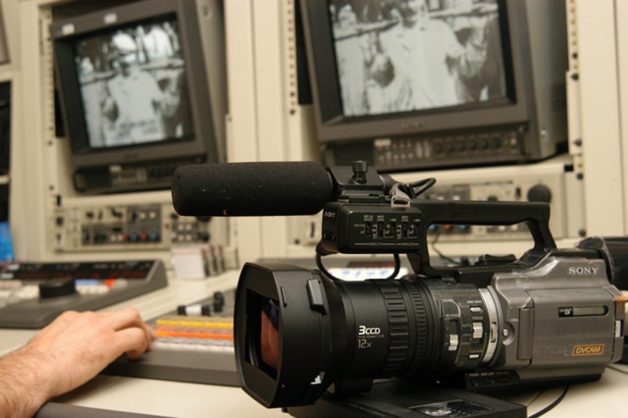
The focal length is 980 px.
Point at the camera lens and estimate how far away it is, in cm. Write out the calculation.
Location: (351, 331)
Edge pixels: (236, 337), (496, 320)
Apparent size = sqrt((496 - 236)**2 + (337 - 320)**2) = 261 px
Physical size ~ 20.1 cm
Distance from the camera = focal length * physical size / apparent size = 980 * 20.1 / 261 = 75.5 cm
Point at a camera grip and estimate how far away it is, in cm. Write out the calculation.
Location: (483, 218)
Edge pixels: (422, 233), (548, 219)
Apparent size = sqrt((548 - 422)**2 + (233 - 219)**2) = 127 px
Physical size ~ 10.6 cm
Distance from the camera = focal length * physical size / apparent size = 980 * 10.6 / 127 = 81.8 cm
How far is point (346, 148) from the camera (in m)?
1.512
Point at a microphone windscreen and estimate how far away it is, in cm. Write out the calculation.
Location: (251, 189)
Edge pixels: (172, 191), (333, 187)
Apparent size = sqrt((333 - 172)**2 + (191 - 187)**2) = 161 px
Physical size ~ 12.3 cm
Distance from the camera = focal length * physical size / apparent size = 980 * 12.3 / 161 = 74.9 cm
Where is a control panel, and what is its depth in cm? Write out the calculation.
Location: (434, 149)
Edge pixels: (325, 157), (525, 144)
Apparent size = sqrt((525 - 325)**2 + (157 - 144)**2) = 200 px
Physical size ~ 29.2 cm
Distance from the camera = focal length * physical size / apparent size = 980 * 29.2 / 200 = 143.1 cm
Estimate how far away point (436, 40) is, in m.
1.359
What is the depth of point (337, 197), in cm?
76.9
